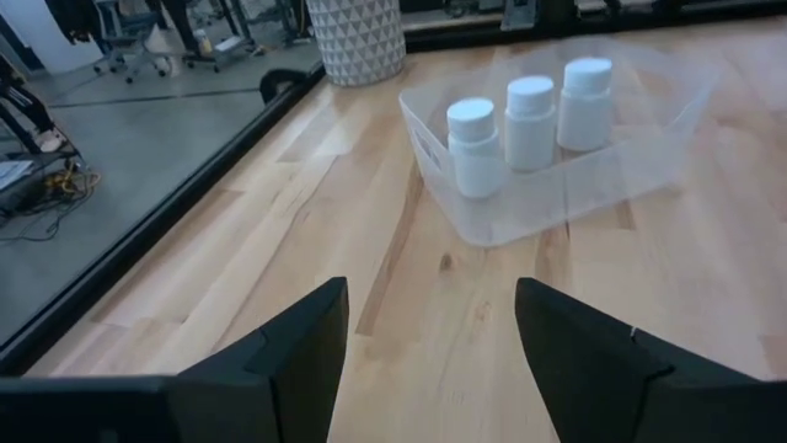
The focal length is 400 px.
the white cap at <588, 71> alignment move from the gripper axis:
right by 14 centimetres / up by 6 centimetres
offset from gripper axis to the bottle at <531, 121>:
right by 10 centimetres / up by 3 centimetres
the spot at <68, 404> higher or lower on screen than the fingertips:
lower
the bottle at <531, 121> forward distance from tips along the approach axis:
23 centimetres
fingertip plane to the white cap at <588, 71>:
25 centimetres
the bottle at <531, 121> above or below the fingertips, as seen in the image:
above
